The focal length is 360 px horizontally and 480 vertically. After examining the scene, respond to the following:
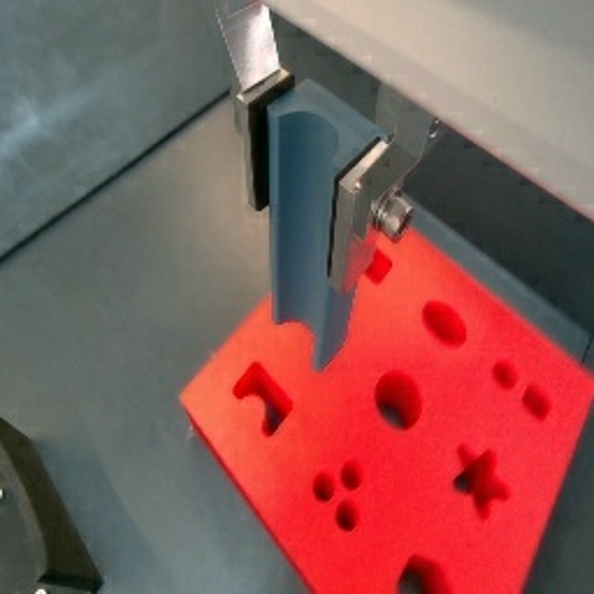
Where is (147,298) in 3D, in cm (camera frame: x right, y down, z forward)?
(-14.7, 0.1, 37.1)

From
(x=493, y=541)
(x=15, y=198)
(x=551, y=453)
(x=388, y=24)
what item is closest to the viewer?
(x=388, y=24)

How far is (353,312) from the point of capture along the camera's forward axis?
304mm

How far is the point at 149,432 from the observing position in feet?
1.023

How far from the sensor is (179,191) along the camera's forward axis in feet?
1.429

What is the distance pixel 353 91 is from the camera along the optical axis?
0.433m

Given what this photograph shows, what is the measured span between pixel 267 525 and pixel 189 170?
0.334 metres

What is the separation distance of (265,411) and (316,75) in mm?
339

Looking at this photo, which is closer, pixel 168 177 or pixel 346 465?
pixel 346 465

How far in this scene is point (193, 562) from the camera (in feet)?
0.883

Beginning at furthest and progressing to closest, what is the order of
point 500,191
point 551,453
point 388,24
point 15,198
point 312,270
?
1. point 15,198
2. point 500,191
3. point 551,453
4. point 312,270
5. point 388,24

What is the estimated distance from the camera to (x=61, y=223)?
41.4cm

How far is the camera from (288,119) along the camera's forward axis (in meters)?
0.132

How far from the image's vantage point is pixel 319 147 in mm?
136

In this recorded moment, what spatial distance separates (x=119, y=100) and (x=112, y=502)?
13.82 inches

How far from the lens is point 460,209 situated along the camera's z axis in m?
0.394

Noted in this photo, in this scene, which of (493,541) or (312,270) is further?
(493,541)

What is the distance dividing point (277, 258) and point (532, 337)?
24.0cm

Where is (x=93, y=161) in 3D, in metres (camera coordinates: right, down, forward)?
(-0.235, -0.122, 0.430)

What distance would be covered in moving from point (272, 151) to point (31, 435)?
30.6 cm

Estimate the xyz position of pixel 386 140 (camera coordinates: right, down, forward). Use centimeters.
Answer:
(3.1, -3.8, 11.6)

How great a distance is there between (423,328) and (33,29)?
1.565ft
